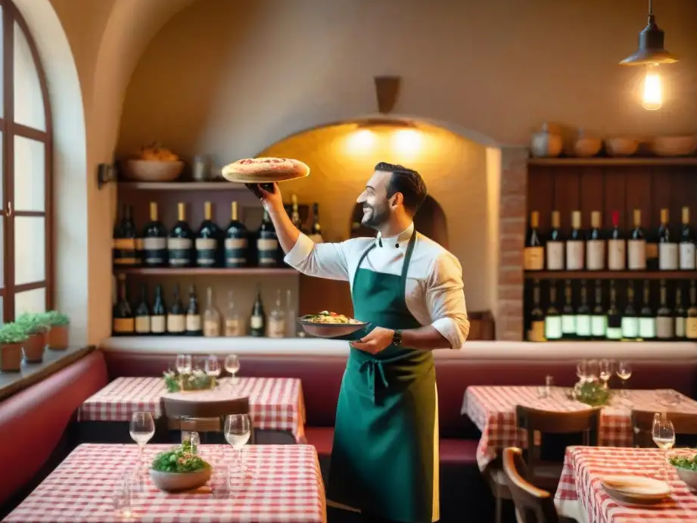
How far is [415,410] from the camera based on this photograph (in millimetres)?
2982

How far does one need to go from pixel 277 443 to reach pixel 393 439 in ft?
4.38

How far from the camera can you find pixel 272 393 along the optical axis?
4.34 metres

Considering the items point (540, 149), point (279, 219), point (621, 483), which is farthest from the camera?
point (540, 149)

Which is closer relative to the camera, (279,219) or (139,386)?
(279,219)

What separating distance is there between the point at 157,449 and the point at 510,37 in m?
3.62

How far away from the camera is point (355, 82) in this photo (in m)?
5.41

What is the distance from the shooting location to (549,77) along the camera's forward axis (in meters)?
5.43

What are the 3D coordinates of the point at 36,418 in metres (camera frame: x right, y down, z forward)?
(-1.36, 0.69, 3.74)

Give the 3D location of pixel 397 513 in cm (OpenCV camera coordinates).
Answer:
(17, 88, 297)

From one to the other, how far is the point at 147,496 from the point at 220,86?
352cm

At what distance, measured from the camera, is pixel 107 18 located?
184 inches

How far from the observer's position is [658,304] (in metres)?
5.57

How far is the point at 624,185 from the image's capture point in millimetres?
5583

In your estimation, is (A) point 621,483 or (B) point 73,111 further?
(B) point 73,111

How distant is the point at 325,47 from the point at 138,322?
210cm

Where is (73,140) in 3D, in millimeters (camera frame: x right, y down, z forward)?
(-1503, -661, 4693)

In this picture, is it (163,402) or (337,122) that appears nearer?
(163,402)

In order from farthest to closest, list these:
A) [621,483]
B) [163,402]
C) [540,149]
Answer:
[540,149], [163,402], [621,483]

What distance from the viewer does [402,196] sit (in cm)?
301

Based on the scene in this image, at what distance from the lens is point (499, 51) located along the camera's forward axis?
17.8 ft

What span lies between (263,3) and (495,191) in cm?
192

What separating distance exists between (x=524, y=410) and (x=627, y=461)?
2.71 feet
